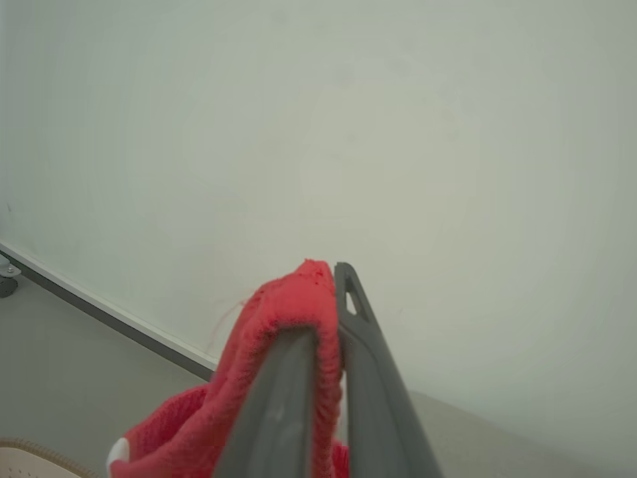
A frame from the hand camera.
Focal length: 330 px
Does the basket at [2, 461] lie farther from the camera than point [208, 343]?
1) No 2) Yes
1

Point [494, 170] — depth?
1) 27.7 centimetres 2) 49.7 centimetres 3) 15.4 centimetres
2

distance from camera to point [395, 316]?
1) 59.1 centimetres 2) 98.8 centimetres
1

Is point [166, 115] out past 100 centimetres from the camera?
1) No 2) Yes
1

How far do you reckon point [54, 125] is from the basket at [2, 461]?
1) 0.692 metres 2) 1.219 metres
1

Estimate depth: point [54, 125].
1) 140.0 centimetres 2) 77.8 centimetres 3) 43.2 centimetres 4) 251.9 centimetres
2

